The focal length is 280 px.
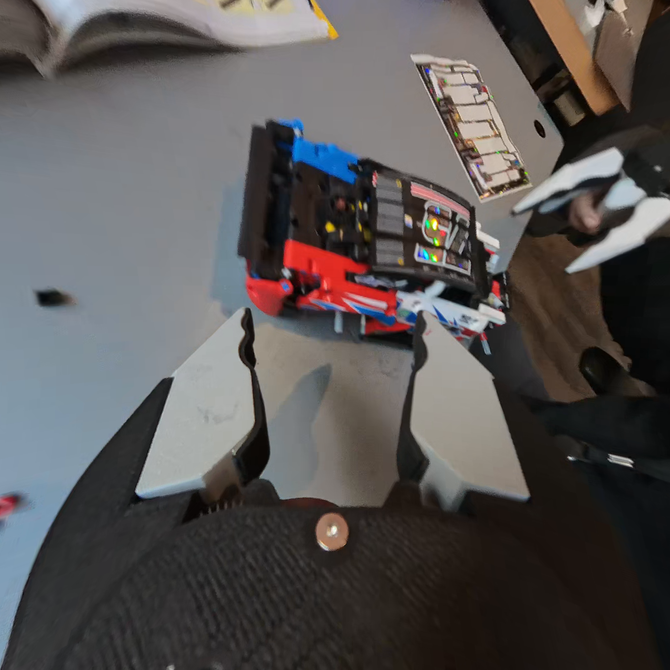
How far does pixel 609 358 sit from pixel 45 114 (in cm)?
66.7

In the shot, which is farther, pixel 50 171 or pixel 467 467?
pixel 50 171

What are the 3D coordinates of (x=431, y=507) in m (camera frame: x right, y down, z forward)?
(0.024, 0.044, 0.071)

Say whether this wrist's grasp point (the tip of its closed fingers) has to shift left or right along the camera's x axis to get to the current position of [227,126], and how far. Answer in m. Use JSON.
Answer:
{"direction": "left", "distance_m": 0.080}

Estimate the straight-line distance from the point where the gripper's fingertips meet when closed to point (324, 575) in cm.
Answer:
12.0

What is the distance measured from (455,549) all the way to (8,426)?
0.605 ft

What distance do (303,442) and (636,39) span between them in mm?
1172

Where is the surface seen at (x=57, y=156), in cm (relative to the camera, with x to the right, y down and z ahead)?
(-15.4, -9.9, 15.6)

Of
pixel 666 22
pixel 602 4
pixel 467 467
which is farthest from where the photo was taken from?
pixel 666 22

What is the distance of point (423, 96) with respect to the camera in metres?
0.343

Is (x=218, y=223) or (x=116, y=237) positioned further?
(x=218, y=223)

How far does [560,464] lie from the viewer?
65 millimetres

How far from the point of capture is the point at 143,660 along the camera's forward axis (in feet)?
0.122

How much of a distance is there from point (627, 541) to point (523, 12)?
78.2 centimetres

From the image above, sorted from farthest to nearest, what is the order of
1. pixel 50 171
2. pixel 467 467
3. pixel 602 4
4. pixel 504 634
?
pixel 602 4 > pixel 50 171 > pixel 467 467 > pixel 504 634

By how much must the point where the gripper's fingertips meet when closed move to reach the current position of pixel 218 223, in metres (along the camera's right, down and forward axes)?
(-0.079, -0.061, 0.039)

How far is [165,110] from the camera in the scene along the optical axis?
0.191 m

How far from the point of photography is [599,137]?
3.032 feet

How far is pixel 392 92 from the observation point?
0.315 m

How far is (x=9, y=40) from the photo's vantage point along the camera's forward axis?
0.461ft

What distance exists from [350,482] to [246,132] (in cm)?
27.3

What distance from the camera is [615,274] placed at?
1.258ft

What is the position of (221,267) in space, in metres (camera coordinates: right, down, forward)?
(-0.075, -0.044, 0.186)

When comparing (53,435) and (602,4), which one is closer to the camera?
(53,435)

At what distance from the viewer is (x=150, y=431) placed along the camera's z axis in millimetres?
72

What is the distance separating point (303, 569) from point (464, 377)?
6.8 centimetres

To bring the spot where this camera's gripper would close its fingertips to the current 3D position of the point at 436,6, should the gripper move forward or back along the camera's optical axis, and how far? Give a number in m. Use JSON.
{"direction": "forward", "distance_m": 0.255}
